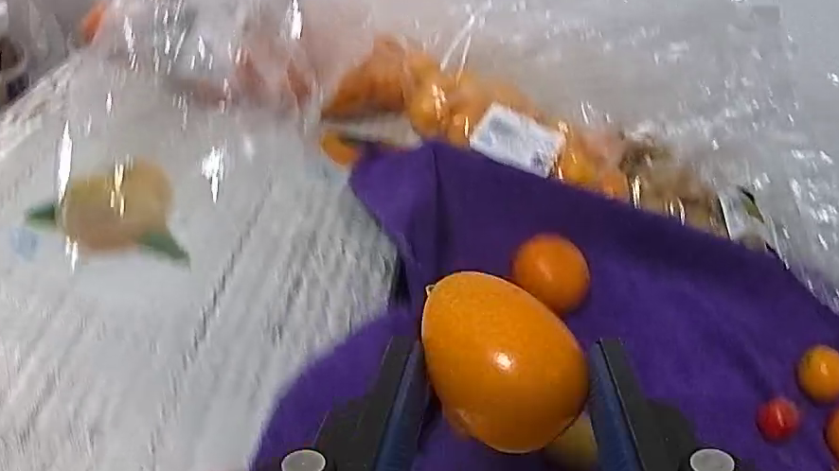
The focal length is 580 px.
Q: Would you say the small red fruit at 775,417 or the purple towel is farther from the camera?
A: purple towel
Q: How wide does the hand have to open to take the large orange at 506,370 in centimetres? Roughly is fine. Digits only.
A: 4
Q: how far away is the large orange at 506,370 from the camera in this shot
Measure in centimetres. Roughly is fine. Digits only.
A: 11
